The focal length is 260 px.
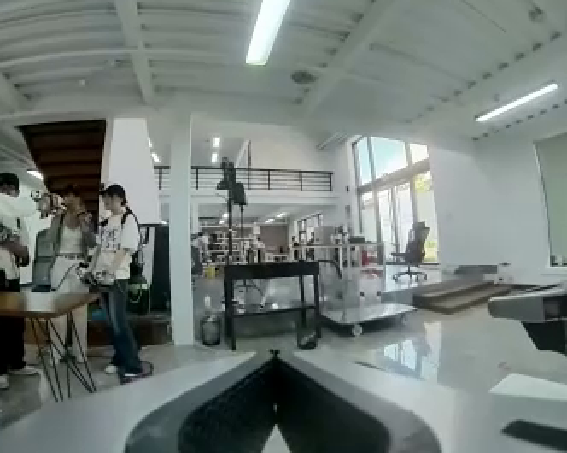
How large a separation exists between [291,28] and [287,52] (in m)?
0.32

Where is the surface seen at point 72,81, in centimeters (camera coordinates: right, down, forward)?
(-232.6, -161.8, 211.9)

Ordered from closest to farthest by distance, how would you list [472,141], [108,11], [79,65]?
[108,11]
[79,65]
[472,141]

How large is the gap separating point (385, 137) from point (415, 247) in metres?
2.29

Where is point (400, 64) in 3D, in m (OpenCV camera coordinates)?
(1.288, -1.762, 2.407)

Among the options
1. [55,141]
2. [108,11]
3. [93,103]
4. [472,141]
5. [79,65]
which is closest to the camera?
[108,11]

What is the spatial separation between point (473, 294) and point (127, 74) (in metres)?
5.47

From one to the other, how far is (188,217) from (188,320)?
1109 mm

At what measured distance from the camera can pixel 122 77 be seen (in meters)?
2.29

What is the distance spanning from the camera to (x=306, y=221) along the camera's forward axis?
534.2cm

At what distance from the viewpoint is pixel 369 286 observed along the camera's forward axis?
299.3 cm

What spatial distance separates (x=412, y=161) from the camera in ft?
16.04

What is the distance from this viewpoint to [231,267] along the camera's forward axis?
245.5 cm

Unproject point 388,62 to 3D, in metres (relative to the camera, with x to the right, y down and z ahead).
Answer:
(1.142, -1.758, 2.395)

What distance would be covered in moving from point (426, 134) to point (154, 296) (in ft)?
15.62

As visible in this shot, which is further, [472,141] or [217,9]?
[472,141]

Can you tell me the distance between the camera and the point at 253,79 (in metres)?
2.67

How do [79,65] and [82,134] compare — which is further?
[82,134]

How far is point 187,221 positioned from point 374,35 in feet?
8.31

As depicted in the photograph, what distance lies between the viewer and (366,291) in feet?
9.80

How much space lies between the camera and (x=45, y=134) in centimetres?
266.5

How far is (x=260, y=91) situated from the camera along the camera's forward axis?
9.609 feet

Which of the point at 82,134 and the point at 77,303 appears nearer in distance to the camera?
the point at 77,303
